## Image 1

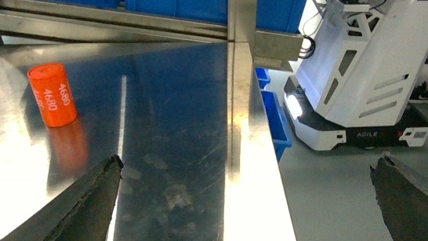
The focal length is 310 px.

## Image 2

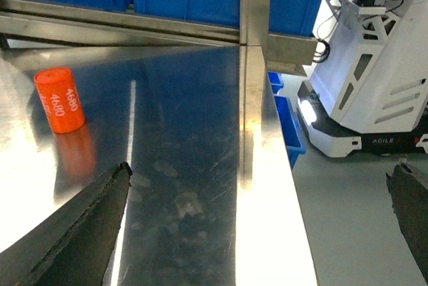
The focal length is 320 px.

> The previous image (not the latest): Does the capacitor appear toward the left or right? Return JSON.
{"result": "left"}
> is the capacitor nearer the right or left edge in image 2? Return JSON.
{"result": "left"}
